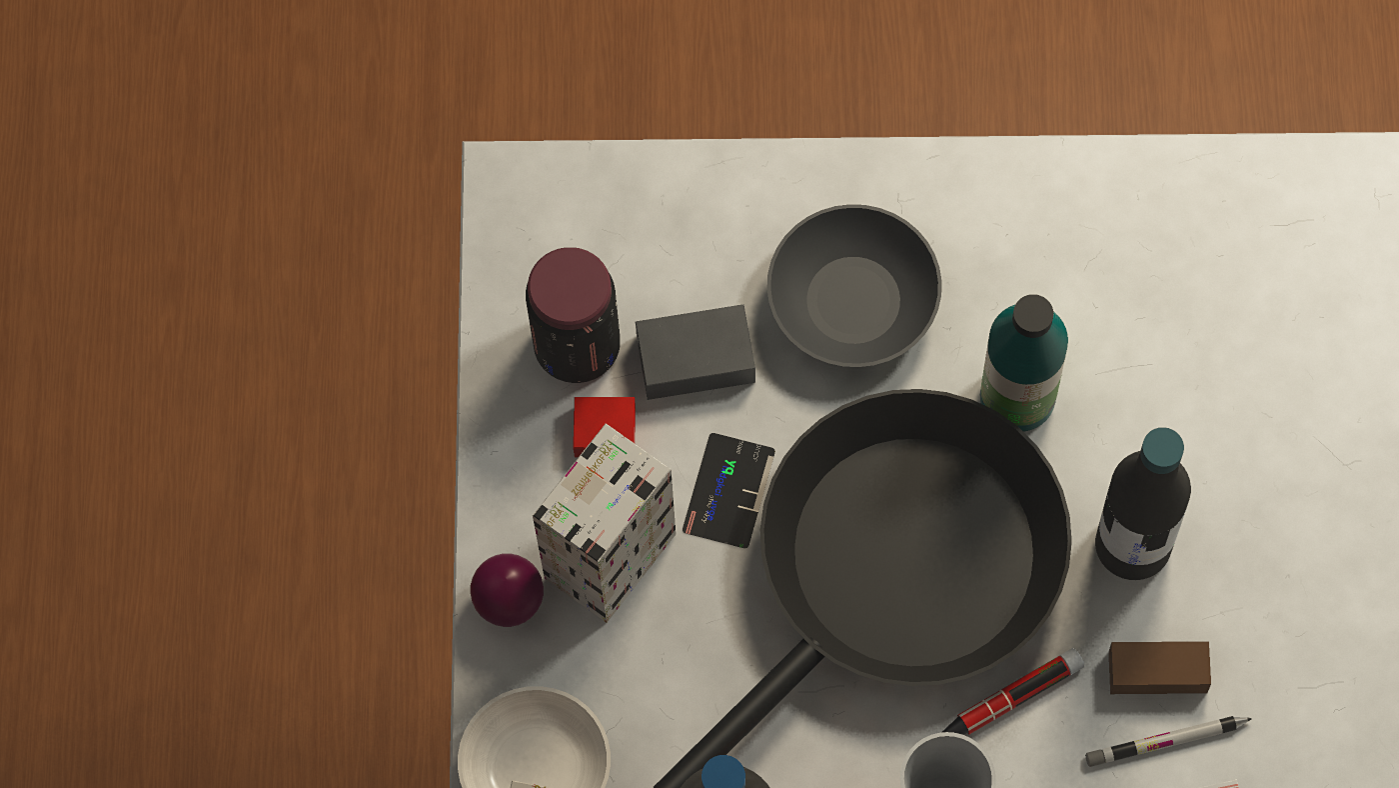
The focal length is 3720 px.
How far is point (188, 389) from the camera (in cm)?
389.9
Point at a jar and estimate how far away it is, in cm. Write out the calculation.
Location: (573, 315)
Edges: (530, 322), (617, 307)
Size in pixels = sqrt((617 - 530)^2 + (322 - 307)^2) = 88 px
Real size: about 6.8 cm
Depth = focal length * real size / size in pixels = 3720 * 6.8 / 88 = 287.5 cm
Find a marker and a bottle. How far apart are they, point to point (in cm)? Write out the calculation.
Marker: pixel (1016, 693), depth: about 285.0 cm
Bottle: pixel (1144, 508), depth: about 275.3 cm
Gap across the image: about 16.8 cm
Depth gap = 285.0 - 275.3 = 9.7 cm
Distance = sqrt(gap across the image^2 + depth gap^2) = sqrt(16.8^2 + 9.7^2) = 19.4 cm
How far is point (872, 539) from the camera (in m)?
2.908
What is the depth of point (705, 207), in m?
3.010
